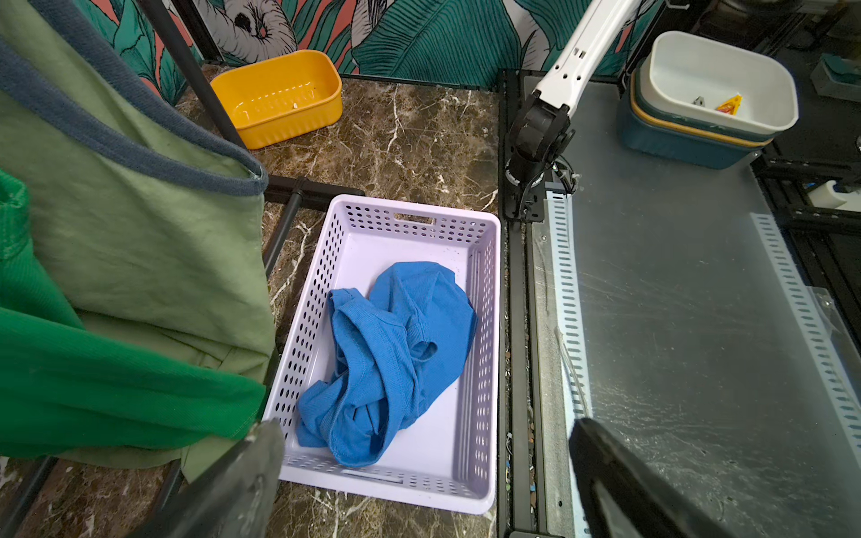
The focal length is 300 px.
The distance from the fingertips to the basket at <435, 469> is 34.6 centimetres.
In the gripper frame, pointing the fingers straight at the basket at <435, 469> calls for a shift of 1.5 centimetres to the right and 30.3 centimetres down.
